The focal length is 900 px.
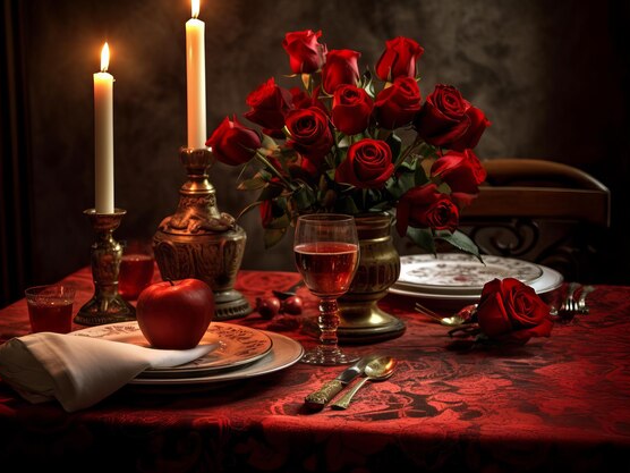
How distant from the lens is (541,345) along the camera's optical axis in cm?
132

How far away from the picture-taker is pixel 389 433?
958 millimetres

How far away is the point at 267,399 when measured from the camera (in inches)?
42.0

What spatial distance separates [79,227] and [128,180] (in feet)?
1.09

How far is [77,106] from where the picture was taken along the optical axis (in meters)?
3.15

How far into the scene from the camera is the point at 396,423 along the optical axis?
988mm

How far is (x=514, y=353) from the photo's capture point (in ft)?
4.21

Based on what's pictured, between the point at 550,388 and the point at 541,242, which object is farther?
the point at 541,242

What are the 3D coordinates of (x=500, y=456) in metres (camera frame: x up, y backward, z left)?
(-0.23, -0.94, -0.19)

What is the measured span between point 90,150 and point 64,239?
0.37m

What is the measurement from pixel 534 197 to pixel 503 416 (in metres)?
1.47

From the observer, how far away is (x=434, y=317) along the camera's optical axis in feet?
4.86

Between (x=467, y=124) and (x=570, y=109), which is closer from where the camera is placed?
(x=467, y=124)

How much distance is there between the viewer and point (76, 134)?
10.4ft

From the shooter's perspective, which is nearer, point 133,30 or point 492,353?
point 492,353

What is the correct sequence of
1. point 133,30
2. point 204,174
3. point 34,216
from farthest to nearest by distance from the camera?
point 133,30
point 34,216
point 204,174

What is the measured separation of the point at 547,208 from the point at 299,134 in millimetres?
1290

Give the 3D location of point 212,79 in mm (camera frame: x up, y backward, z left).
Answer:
(590, -3410, 387)

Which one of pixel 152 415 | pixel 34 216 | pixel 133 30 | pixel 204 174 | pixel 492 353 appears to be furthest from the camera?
pixel 133 30

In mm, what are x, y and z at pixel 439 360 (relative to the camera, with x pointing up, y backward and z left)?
(-171, -1251, -172)

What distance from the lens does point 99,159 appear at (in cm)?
143

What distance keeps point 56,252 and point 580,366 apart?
2.21m

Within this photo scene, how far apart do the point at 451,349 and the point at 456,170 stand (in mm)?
265
